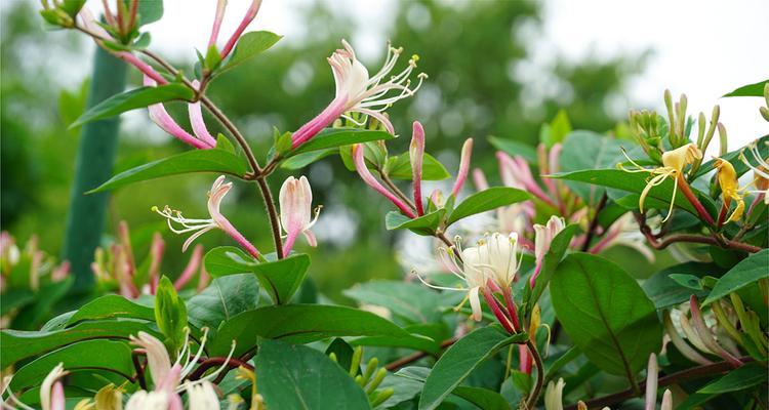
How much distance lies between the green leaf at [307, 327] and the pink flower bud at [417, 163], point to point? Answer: 67 mm
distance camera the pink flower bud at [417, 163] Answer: 400 mm
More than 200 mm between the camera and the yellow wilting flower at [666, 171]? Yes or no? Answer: Yes
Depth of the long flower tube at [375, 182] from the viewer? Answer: 411 mm
